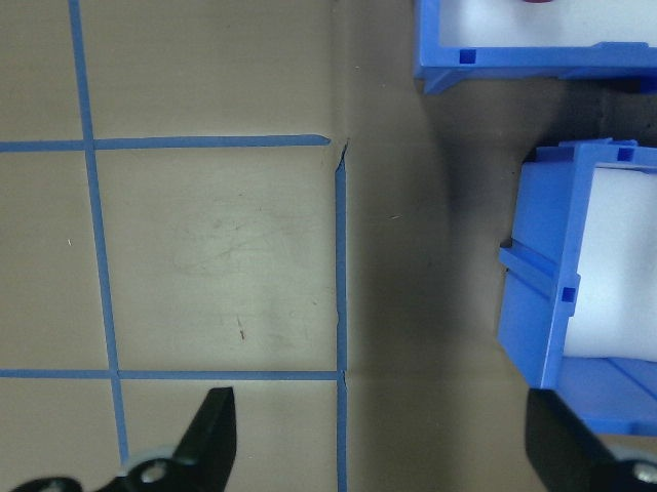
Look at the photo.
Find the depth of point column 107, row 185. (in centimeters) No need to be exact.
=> 47cm
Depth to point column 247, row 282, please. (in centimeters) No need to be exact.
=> 48cm
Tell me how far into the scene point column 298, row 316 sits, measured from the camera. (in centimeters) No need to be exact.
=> 48cm
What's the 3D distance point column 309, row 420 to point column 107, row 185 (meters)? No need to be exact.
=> 0.32m
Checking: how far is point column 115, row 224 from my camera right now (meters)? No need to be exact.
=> 0.47m
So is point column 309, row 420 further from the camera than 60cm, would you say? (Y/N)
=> N
